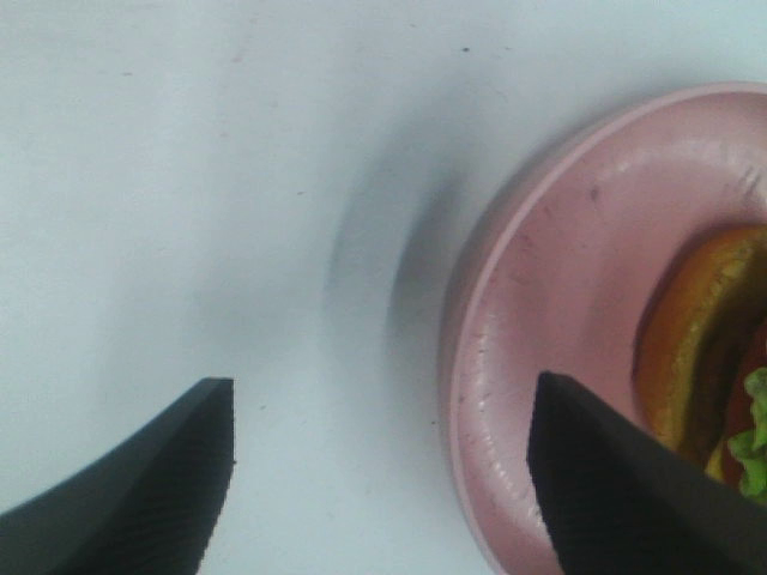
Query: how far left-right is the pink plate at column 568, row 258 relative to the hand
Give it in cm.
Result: 6.8 cm right, more or less.
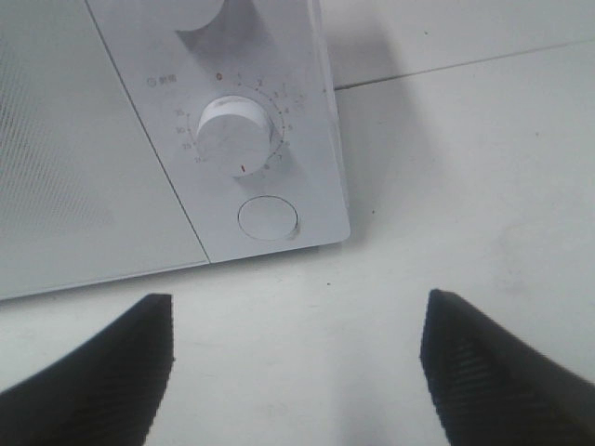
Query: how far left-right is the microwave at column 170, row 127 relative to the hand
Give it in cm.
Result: 6.3 cm left, more or less.
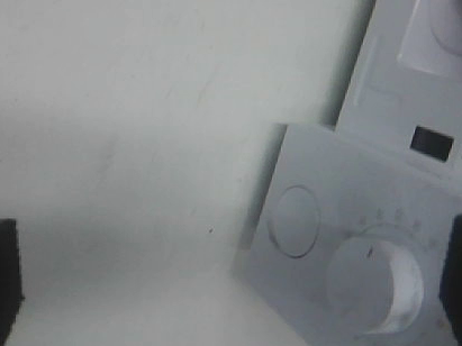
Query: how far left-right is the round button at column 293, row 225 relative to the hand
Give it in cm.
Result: 3.5 cm right, more or less.
